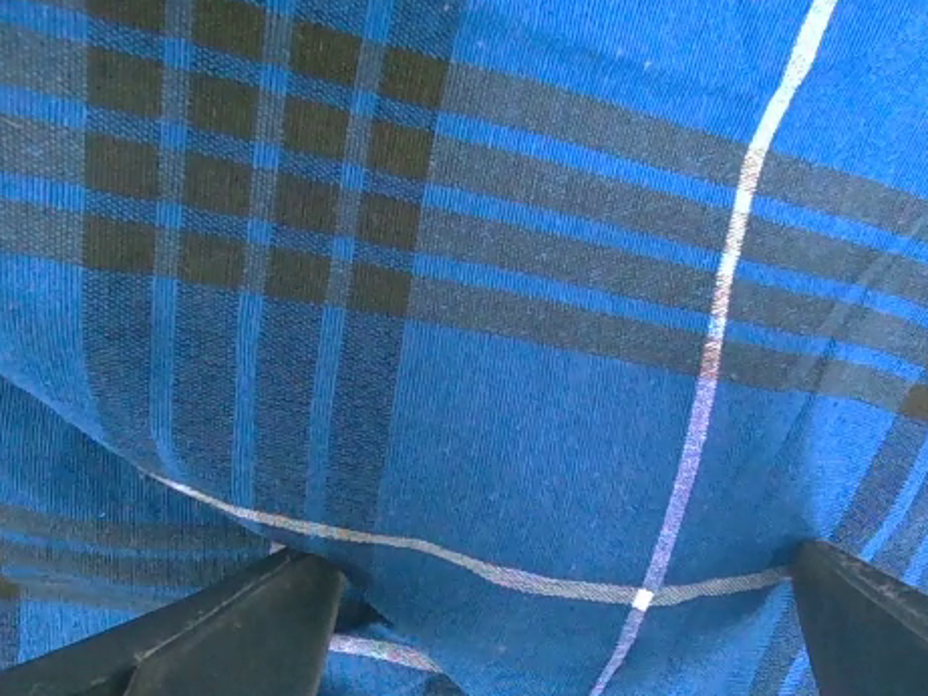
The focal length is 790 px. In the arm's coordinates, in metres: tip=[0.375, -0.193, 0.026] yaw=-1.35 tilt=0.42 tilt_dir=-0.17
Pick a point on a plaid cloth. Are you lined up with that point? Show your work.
Plaid cloth: pixel (536, 296)
Going straight down, the gripper lands at: (564, 559)
Offset right in the picture ≈ -0.006 m
Offset up in the picture ≈ 0.054 m
Picture right, in the arm's axes = (cos(yaw), sin(yaw)) = (cos(-1.35), sin(-1.35)) = (0.219, -0.976)
Picture up, in the arm's axes = (-sin(yaw), cos(yaw)) = (0.976, 0.219)
Move = offset right * picture right + offset up * picture up = -0.006 * (0.219, -0.976) + 0.054 * (0.976, 0.219) = (0.051, 0.018) m
Target = tip + move = (0.375, -0.193) + (0.051, 0.018) = (0.426, -0.175) m
Length of the move = sqrt(0.051^2 + 0.018^2) = 0.054 m
Lined up (within 0.02 m)? 0.054 >= 0.02, so no
